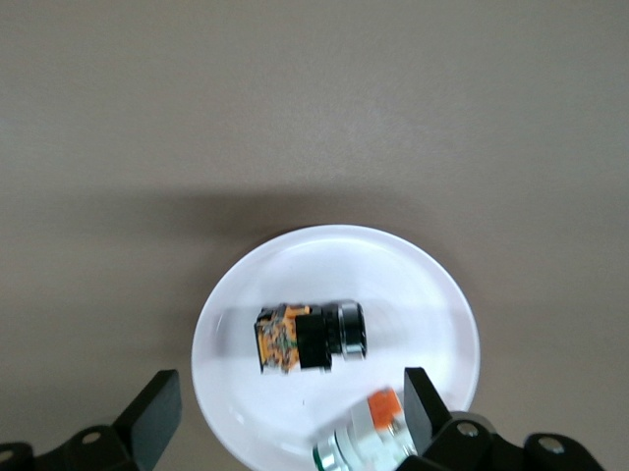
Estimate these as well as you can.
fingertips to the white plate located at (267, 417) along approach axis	9.6 cm
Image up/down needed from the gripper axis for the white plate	down
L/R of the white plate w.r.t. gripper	left
